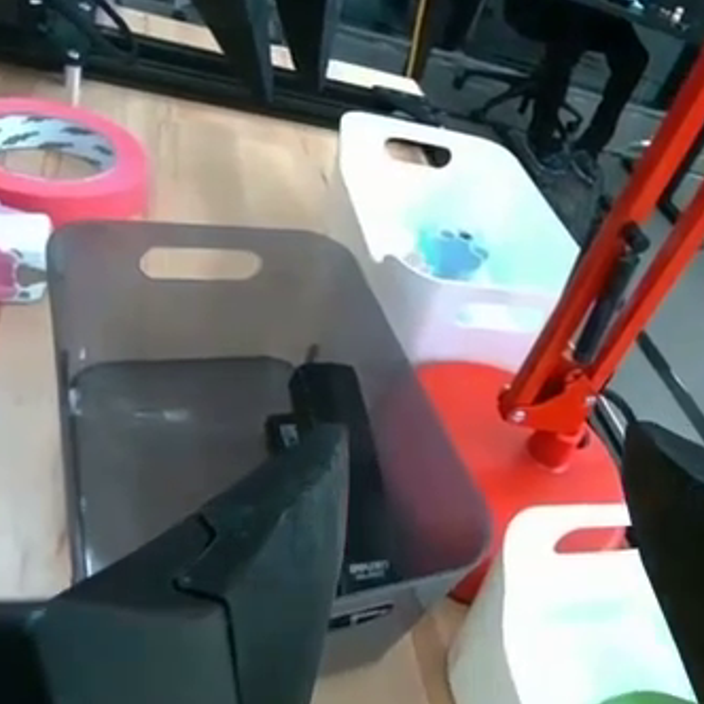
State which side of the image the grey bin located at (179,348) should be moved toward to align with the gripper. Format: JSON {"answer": "right"}
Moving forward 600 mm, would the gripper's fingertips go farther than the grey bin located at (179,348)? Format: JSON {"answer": true}
